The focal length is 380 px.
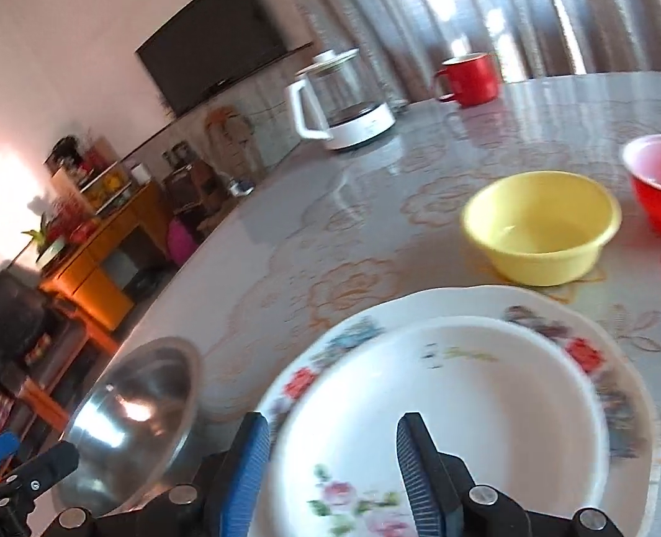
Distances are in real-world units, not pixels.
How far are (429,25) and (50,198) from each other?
9.711ft

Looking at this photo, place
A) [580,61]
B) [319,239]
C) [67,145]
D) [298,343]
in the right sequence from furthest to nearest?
[67,145], [580,61], [319,239], [298,343]

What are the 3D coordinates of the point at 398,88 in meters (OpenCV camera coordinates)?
(0.338, -0.918, 1.759)

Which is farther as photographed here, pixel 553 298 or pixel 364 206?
pixel 364 206

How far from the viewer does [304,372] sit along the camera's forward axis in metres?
0.21

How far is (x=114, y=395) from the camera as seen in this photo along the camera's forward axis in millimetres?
291

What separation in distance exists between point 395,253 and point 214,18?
217.0cm

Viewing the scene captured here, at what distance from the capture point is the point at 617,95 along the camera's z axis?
0.43 meters

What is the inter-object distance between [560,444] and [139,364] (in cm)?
31.7

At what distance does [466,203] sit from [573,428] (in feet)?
0.89

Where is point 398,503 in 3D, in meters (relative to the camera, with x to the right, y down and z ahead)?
(0.031, 0.106, 0.148)

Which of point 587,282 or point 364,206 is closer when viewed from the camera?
point 587,282

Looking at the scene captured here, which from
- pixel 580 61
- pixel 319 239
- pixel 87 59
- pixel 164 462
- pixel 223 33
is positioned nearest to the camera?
pixel 164 462

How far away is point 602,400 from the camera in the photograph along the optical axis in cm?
12.5

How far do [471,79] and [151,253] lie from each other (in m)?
2.93

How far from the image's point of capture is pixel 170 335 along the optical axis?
0.42 meters

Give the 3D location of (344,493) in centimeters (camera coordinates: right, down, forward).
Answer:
(0.7, 10.9, 16.2)

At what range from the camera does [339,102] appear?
2.034ft

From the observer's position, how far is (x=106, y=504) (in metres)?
0.22

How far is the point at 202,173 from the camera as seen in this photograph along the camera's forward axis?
2.48 meters

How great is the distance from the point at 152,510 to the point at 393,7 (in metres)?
1.90

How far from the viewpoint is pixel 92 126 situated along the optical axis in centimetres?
262.7

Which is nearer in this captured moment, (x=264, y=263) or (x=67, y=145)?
(x=264, y=263)
